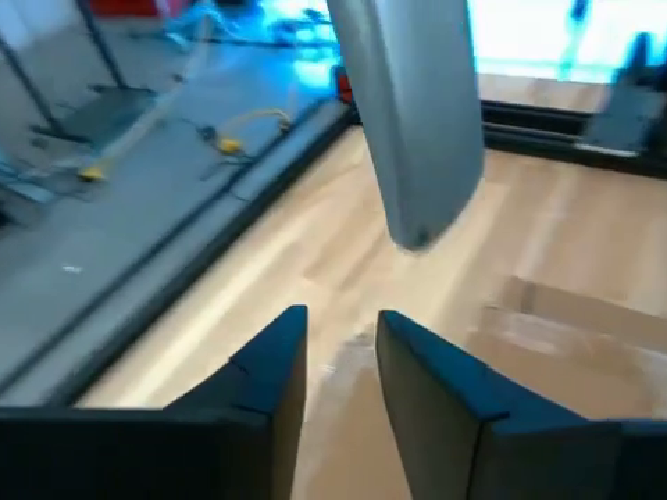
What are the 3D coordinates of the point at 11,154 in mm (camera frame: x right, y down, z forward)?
(-1884, -558, 2477)

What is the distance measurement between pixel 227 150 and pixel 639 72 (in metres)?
1.960

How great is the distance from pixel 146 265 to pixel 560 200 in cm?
159.1

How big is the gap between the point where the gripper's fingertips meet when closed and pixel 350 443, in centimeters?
24.9

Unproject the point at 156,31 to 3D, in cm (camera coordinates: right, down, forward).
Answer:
(-142.9, -176.0, 350.6)

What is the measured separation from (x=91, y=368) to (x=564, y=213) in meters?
0.474

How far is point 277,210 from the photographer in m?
0.525

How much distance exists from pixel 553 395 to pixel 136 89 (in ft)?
9.679

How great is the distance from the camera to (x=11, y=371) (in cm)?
144.7

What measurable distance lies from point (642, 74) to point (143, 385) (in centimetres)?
62.0

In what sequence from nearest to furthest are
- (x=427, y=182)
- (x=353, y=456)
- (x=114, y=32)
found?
(x=427, y=182) < (x=353, y=456) < (x=114, y=32)

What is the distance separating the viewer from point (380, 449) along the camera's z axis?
322 mm

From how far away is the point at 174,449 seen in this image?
1.35 inches

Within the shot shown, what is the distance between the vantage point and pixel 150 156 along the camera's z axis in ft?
7.663

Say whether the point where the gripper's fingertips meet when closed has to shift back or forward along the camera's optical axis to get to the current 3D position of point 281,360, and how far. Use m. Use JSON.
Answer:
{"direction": "back", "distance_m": 0.034}

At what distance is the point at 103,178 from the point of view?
224.9 cm

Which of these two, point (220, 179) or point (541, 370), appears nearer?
point (541, 370)

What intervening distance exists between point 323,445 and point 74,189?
236.5 centimetres

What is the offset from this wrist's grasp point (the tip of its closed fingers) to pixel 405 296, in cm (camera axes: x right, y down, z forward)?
(6.2, 2.2, 30.3)

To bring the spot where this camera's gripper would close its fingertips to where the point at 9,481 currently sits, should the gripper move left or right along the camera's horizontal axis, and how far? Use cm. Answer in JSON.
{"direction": "left", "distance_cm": 2.8}

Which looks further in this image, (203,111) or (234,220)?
(203,111)

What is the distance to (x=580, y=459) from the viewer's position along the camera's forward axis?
0.128ft

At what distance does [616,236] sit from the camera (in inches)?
16.79

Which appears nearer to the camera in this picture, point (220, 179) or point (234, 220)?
point (234, 220)

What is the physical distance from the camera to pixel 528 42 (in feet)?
2.207

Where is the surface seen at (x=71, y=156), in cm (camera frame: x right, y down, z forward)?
(-147.9, -53.0, 242.0)

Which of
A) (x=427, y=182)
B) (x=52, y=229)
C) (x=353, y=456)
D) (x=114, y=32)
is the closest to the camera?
(x=427, y=182)
